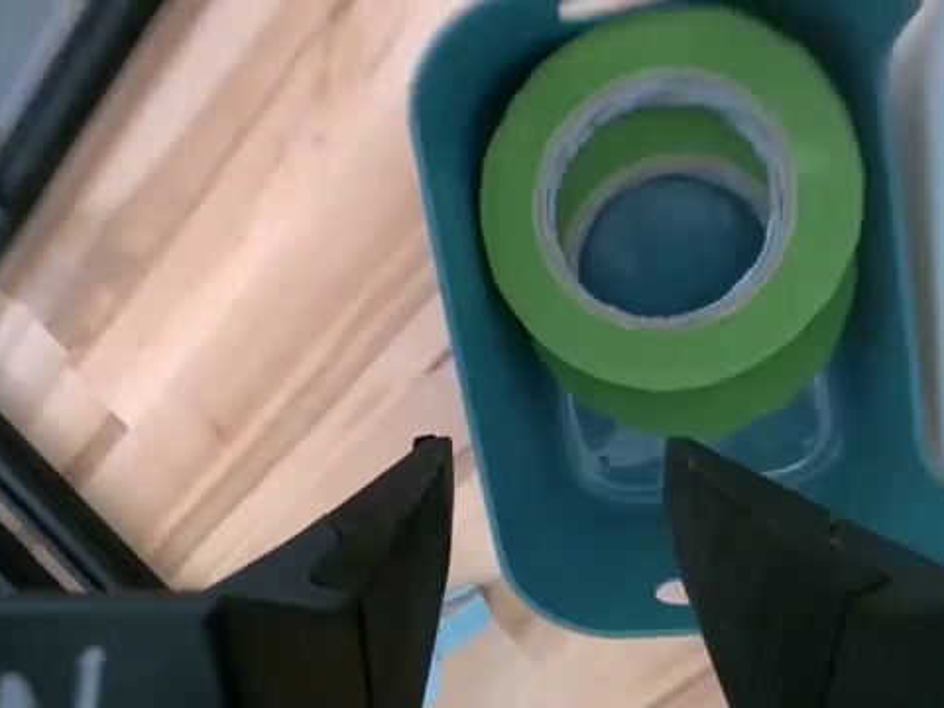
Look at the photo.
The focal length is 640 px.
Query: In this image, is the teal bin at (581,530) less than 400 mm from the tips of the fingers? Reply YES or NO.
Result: YES
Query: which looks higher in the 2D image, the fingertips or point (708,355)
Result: point (708,355)
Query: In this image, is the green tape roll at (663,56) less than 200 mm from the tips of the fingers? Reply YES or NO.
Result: YES
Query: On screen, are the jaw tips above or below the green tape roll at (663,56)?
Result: below
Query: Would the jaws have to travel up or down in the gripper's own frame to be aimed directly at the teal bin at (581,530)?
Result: down
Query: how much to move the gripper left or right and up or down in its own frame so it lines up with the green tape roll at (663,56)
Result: right by 40 mm and up by 77 mm
